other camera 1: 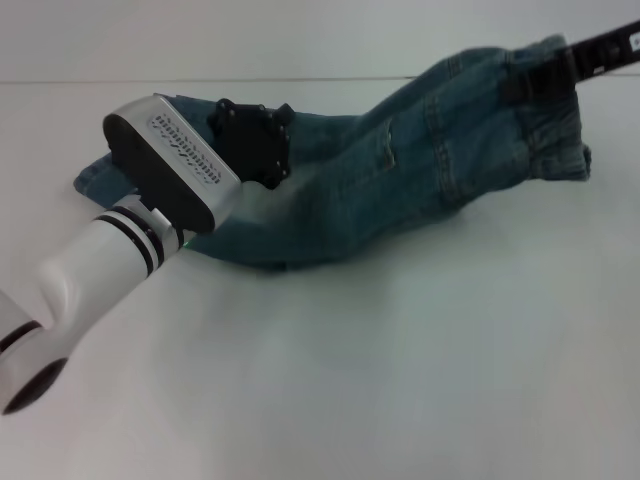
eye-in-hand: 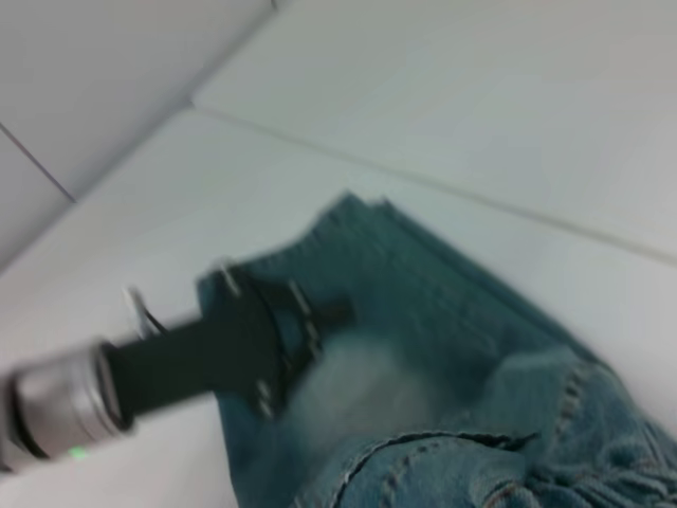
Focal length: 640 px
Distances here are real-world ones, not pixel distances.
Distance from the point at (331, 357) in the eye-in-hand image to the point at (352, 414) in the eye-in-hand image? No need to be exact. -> 5 centimeters.
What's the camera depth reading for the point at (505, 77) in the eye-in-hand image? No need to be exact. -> 64 centimeters.
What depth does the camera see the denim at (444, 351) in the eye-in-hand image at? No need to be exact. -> 46 centimeters.
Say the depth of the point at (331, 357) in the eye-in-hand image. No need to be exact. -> 50 centimeters.
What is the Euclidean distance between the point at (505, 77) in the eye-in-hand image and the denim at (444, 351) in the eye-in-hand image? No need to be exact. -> 31 centimeters.
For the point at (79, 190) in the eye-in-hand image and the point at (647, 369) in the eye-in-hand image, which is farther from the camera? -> The point at (79, 190) in the eye-in-hand image.
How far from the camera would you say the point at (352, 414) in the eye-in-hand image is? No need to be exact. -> 46 centimeters.
